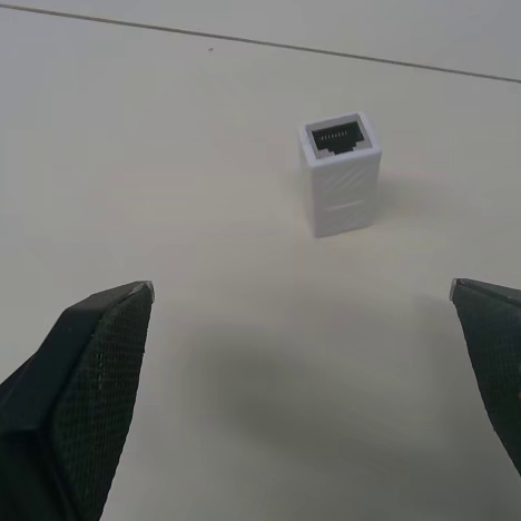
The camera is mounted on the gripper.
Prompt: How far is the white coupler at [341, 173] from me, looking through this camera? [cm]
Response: 12.5 cm

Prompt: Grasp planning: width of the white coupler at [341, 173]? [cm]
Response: 2.1 cm

